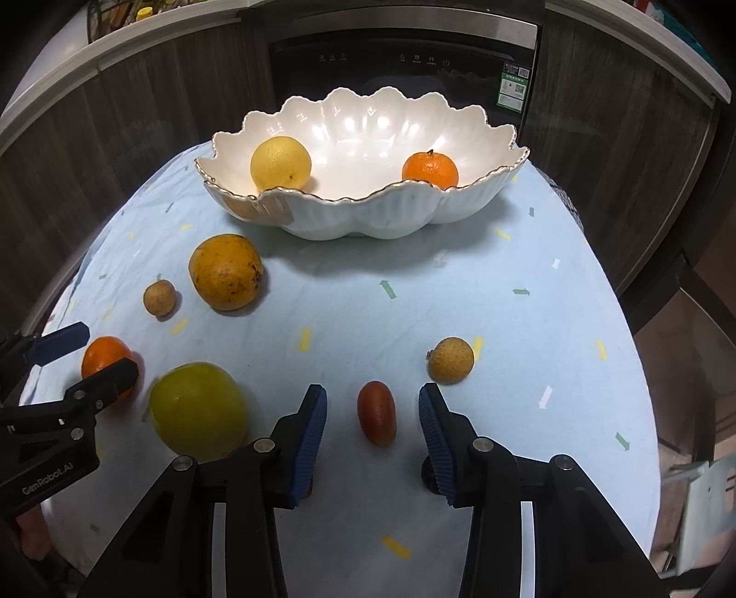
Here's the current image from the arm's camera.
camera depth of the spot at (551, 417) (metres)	0.126
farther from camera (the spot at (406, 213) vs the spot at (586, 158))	spot at (586, 158)
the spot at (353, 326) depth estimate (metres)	0.164
